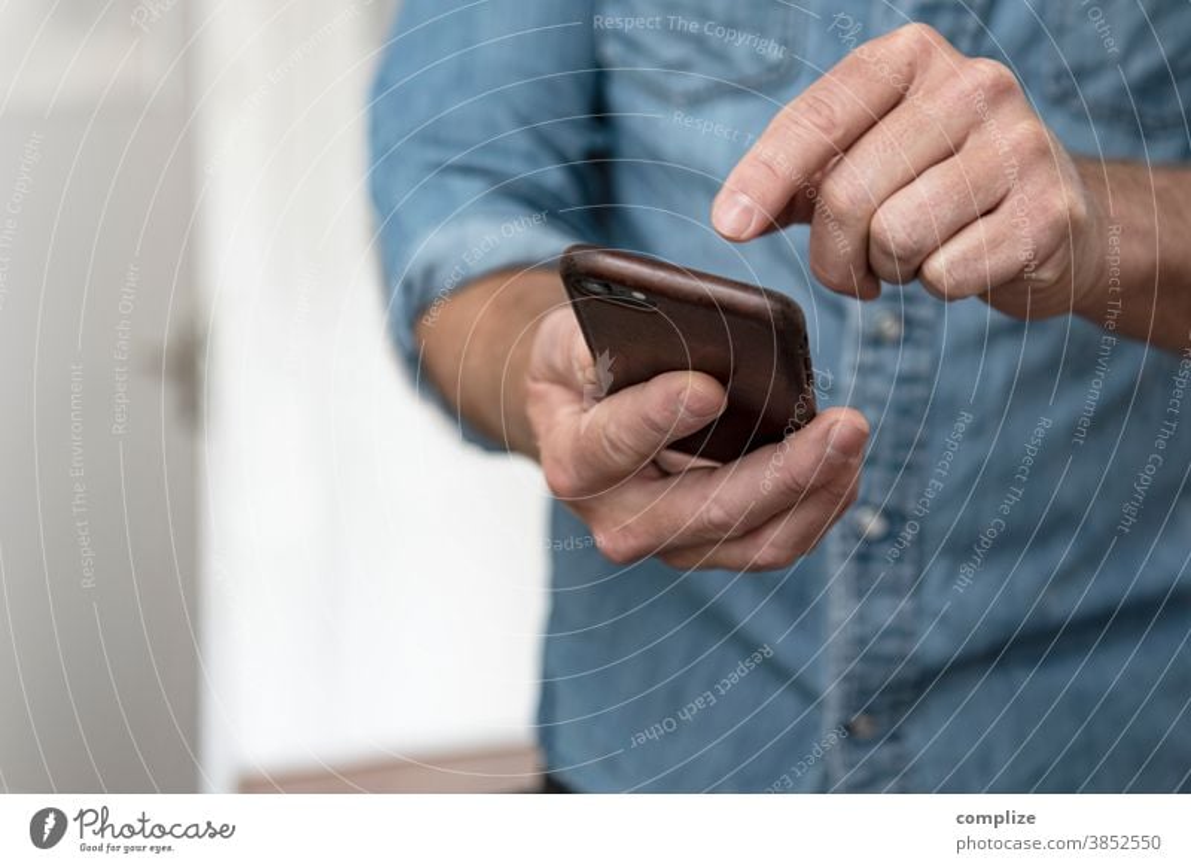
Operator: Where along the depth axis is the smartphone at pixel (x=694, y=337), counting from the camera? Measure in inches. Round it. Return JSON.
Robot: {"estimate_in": 22}
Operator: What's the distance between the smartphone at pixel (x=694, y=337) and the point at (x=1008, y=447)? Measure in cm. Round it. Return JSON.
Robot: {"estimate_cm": 17}
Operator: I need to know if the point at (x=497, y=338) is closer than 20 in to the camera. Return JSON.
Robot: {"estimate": false}
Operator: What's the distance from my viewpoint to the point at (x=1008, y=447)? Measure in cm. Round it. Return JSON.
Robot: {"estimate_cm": 67}
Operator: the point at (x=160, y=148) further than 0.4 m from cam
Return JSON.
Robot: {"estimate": true}
